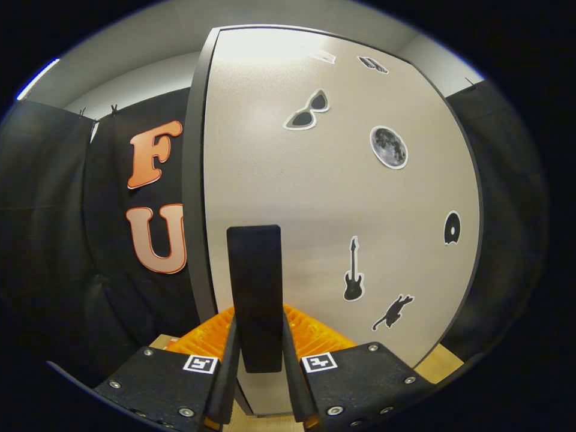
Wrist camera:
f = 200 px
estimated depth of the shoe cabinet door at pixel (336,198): 0.164 m
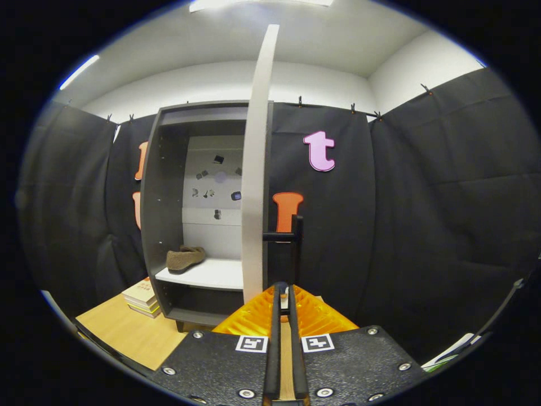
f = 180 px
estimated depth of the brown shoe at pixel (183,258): 0.531 m
